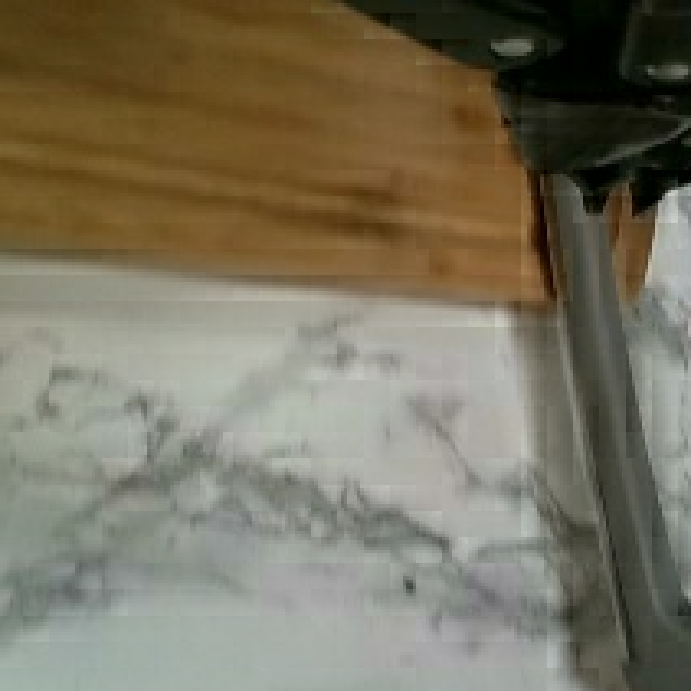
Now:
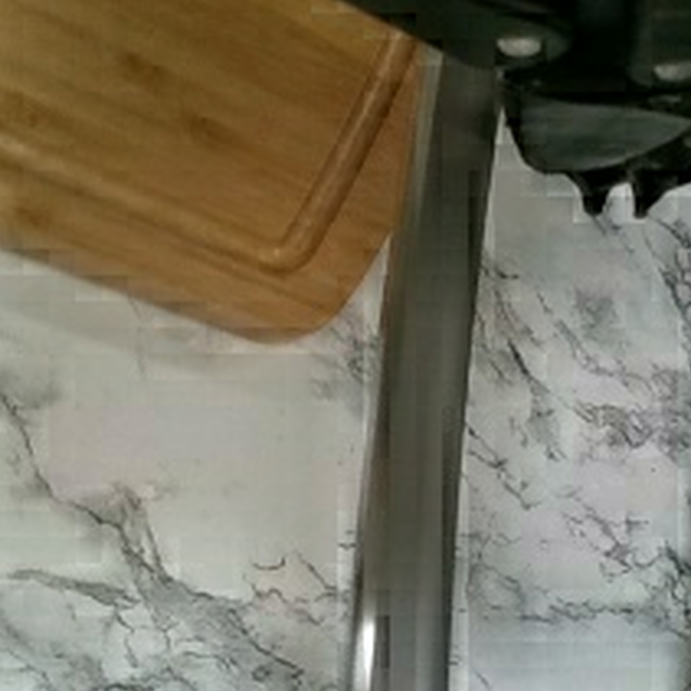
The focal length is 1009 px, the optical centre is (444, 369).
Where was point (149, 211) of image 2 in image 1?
[503, 234]
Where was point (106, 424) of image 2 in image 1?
[498, 416]
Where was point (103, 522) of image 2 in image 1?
[520, 493]
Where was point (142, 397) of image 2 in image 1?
[514, 386]
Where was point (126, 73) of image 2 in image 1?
[457, 121]
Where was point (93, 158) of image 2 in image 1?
[458, 203]
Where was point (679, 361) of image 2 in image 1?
out of view
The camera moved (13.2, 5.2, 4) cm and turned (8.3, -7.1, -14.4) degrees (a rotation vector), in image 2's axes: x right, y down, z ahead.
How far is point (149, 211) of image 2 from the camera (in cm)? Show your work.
Match in image 1: (503, 234)
Lens distortion: small
Without the rotation = (503, 234) rotated by (-8.3, 7.1, 14.4) degrees = (642, 413)
Disparity in x = 642 - 149 = 493 px
Pixels from centre = 642 - 444 = 198 px
Depth = (focal length × move right - pixels from centre × move ahead) / disparity = (1009 × 13.2 - 198 × 4) / 493 = (13318.8 - 792) / 493 = 12526.8 / 493 = 25.4 cm
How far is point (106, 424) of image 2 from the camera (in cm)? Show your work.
Match in image 1: (498, 416)
Lens distortion: small
Without the rotation = (498, 416) rotated by (-8.3, 7.1, 14.4) degrees = (593, 593)
Disparity in x = 593 - 106 = 487 px
Pixels from centre = 593 - 444 = 149 px
Depth = (focal length × move right - pixels from centre × move ahead) / disparity = (1009 × 13.2 - 149 × 4) / 487 = (13318.8 - 596) / 487 = 12722.8 / 487 = 26.1 cm
